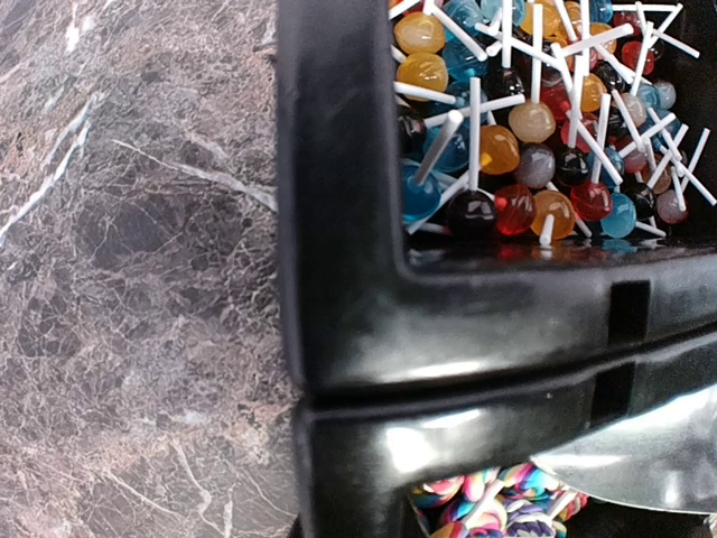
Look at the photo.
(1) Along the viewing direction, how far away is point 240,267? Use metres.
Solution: 0.124 m.
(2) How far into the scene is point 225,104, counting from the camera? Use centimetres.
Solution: 12.0 cm.
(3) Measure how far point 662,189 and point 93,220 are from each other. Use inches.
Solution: 8.2 in.
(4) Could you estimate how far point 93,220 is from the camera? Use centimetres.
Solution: 12.2 cm.
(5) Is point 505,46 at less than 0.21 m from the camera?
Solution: Yes.
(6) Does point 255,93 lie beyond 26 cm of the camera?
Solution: No.
